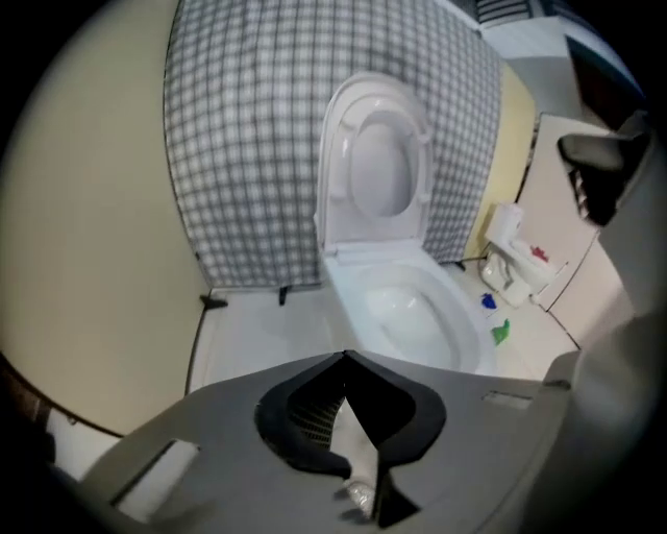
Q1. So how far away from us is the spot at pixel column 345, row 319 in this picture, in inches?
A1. Close to 12.7 in.

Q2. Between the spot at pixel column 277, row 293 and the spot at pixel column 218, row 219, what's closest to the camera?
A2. The spot at pixel column 218, row 219 is closer to the camera.

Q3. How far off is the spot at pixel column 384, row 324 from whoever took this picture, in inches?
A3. Depth: 18.5 in.

